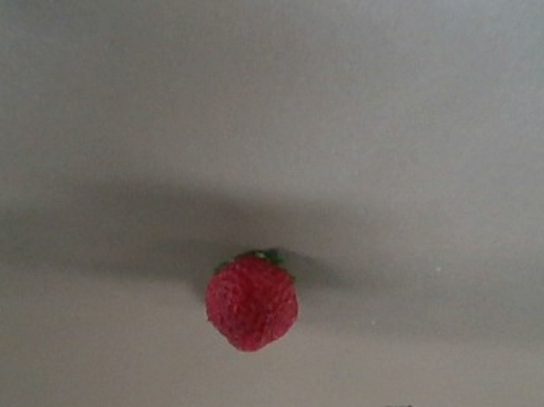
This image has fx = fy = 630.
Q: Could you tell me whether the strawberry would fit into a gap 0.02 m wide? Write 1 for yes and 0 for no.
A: 0
